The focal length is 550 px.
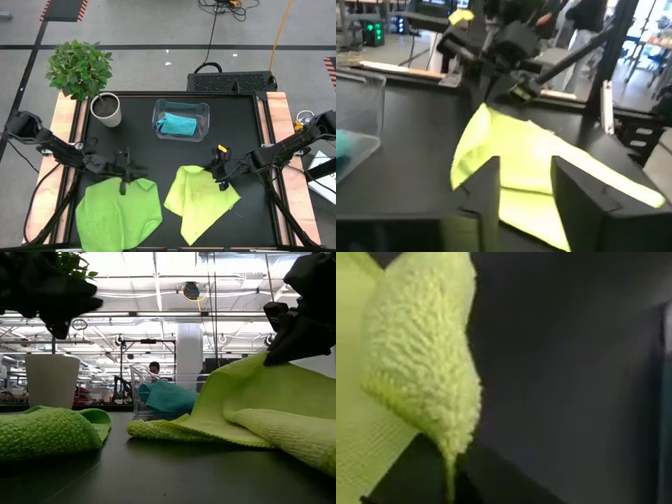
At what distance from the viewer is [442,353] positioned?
0.360 feet

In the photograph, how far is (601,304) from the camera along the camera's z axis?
0.32m

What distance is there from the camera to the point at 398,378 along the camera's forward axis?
0.10m

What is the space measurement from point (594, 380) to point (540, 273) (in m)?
0.06

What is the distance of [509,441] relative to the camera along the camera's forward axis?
23.6cm

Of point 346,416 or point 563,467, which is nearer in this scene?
point 346,416

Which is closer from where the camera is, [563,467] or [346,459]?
[346,459]

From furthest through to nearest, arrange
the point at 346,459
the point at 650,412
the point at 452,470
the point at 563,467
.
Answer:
the point at 650,412 > the point at 563,467 > the point at 346,459 > the point at 452,470

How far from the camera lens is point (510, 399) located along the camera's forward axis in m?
0.25

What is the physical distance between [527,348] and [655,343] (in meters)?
0.10

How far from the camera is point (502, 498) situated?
3.05 inches

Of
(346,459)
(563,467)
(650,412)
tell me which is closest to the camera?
(346,459)

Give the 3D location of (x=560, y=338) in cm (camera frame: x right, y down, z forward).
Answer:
(2.6, -2.0, 28.6)

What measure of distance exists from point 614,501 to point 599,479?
0.01 m

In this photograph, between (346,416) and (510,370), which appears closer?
(346,416)

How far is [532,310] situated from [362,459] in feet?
0.42

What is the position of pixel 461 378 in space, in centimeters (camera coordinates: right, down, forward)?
(-0.9, 0.0, 11.0)

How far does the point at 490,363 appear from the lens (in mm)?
249

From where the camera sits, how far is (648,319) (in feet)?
1.11

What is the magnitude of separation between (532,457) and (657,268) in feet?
0.60

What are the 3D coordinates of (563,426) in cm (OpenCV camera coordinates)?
(2.5, 2.2, 26.1)

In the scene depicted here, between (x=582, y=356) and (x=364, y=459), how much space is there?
0.14m

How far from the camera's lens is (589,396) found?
0.920 feet
